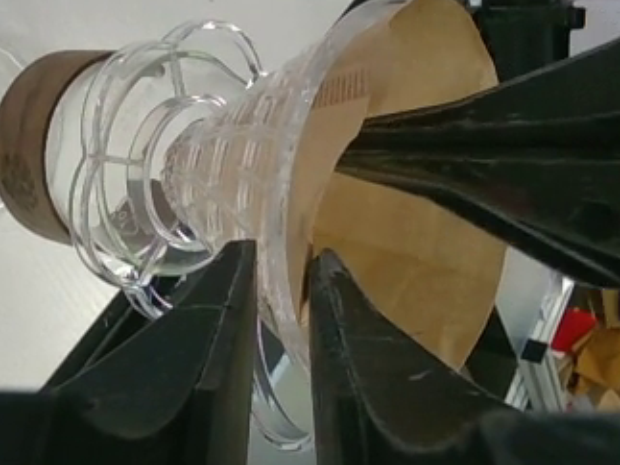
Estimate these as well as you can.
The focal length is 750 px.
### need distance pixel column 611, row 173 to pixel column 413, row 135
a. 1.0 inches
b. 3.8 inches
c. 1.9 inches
c

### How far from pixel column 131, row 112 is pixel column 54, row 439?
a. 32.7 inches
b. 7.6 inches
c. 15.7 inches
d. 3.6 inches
b

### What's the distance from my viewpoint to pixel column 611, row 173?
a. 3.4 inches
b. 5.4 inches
b

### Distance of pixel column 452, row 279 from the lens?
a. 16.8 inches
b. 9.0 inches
b

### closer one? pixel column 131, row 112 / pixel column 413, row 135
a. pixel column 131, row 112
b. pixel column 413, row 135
b

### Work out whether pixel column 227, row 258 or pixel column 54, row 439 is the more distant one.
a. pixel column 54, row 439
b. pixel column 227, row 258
b

